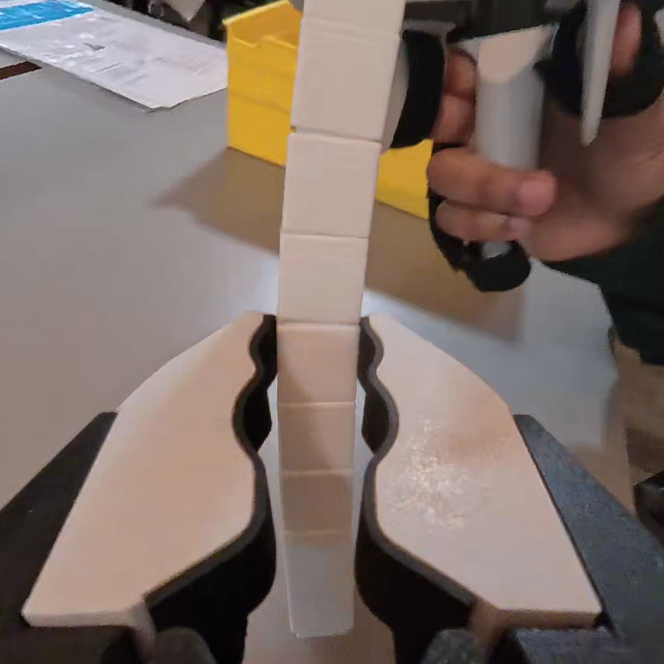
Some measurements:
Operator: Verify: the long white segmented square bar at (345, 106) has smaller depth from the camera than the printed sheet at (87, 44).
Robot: Yes
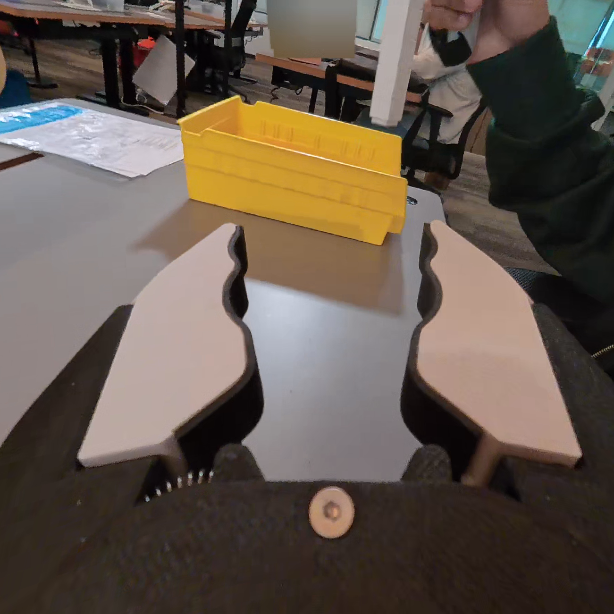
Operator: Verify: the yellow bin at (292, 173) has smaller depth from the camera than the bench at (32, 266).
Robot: No
